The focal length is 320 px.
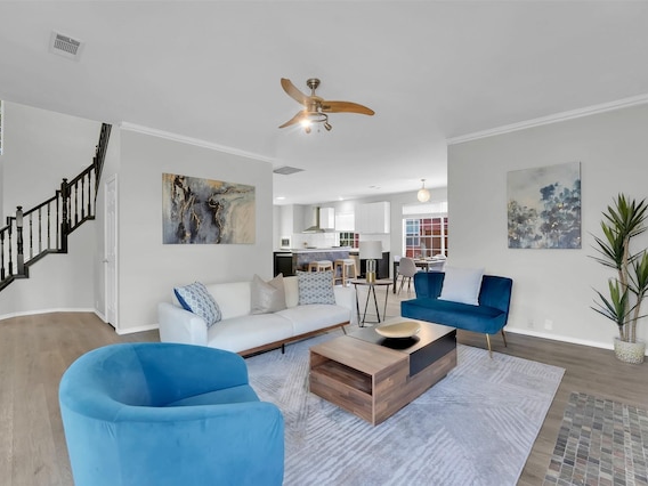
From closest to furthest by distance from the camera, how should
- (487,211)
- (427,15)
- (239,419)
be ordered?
1. (239,419)
2. (427,15)
3. (487,211)

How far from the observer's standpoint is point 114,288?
171 inches

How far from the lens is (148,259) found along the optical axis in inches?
170

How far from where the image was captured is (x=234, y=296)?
11.6 feet

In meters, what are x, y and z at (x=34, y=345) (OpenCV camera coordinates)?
(-3.30, 1.17, 3.72)

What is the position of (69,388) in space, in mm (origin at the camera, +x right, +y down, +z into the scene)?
(-857, 489, 1095)

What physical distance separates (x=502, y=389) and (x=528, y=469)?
3.03ft

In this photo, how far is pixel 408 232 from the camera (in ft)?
30.9

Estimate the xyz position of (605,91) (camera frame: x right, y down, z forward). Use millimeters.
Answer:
(2778, -1493, 3180)

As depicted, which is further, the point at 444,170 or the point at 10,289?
the point at 444,170

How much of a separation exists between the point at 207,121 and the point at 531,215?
13.7 ft

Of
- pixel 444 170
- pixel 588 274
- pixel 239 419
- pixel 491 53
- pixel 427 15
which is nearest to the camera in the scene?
pixel 239 419

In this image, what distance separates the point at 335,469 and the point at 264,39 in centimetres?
283

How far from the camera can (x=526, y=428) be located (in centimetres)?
206

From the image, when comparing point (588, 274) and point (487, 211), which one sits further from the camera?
point (487, 211)

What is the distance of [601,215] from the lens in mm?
3532

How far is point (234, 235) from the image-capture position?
5.16 metres

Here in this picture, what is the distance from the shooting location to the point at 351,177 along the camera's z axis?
24.0ft

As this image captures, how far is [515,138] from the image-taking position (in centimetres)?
412

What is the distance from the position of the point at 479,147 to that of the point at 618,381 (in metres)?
3.03

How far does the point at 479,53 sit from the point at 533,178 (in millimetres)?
2065

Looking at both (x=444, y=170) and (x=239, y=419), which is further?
(x=444, y=170)

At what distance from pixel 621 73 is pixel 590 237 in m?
1.67
